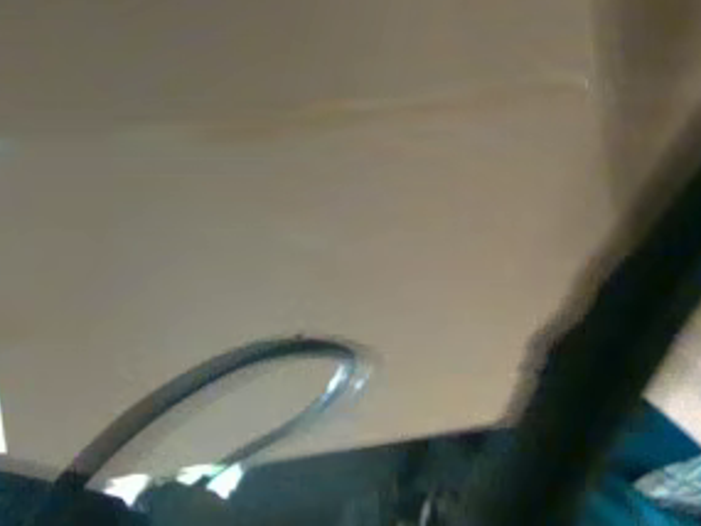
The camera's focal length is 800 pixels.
**Question:** What's the camera's distance to pixel (77, 15)?
**Answer:** ~85.8 cm

**Question:** Pixel (362, 217) is how far from the camera?
**Answer:** ~92.1 cm

**Question:** need distance pixel (77, 394) to pixel (362, 217)
**Answer:** ~38.3 cm

**Question:** Give me the range from the camera to pixel (77, 394).
**Answer:** ~94.8 cm

**Question:** Where along the depth axis is pixel (15, 266), counting from the camera?
**Answer:** ~91.2 cm

